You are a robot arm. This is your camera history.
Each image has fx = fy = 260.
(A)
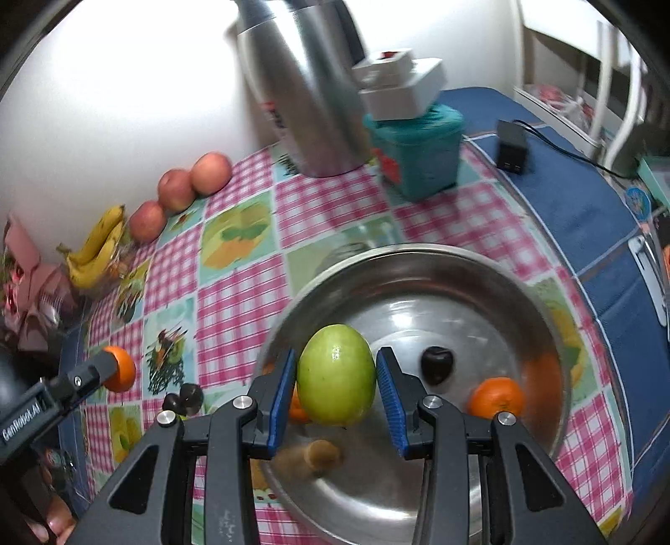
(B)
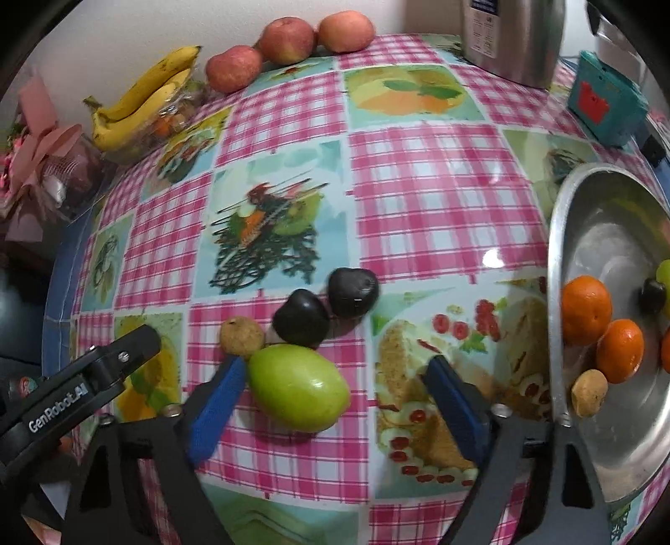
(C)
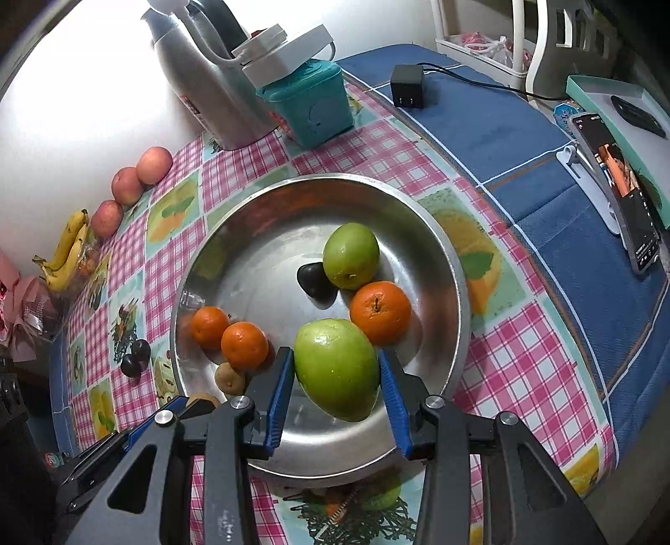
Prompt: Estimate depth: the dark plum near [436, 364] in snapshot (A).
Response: The depth is 15.5 centimetres.

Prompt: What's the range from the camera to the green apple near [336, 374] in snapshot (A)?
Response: Roughly 10.0 centimetres.

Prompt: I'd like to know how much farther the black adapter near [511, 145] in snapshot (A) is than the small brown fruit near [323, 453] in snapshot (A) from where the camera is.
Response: My estimate is 4.3 centimetres.

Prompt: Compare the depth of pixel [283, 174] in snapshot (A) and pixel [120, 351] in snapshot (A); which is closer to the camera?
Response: Pixel [120, 351] in snapshot (A) sits closer.

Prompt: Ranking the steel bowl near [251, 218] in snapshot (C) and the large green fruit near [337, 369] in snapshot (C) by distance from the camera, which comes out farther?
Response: The more distant is the steel bowl.

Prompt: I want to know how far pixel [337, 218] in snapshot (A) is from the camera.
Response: Pixel [337, 218] in snapshot (A) sits about 26.1 centimetres away.

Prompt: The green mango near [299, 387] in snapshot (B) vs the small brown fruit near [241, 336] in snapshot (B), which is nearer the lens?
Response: Going with the green mango.

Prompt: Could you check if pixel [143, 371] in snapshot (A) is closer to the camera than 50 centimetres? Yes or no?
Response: yes

